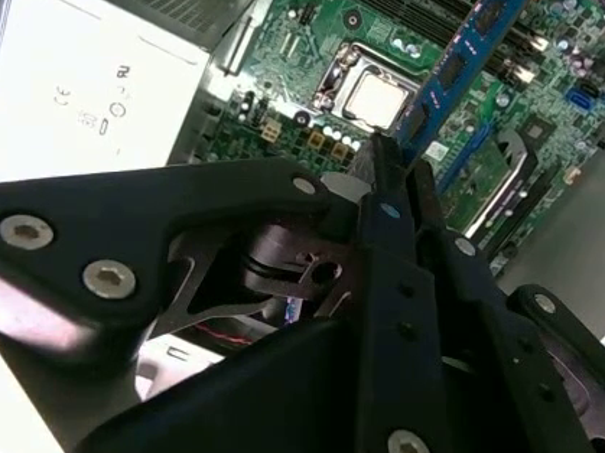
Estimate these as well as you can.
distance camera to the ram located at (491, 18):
149 millimeters
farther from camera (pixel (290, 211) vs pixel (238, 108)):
Pixel (238, 108)
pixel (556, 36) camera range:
347 millimeters
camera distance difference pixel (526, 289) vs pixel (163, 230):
35 millimeters
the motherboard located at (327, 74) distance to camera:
371 millimeters
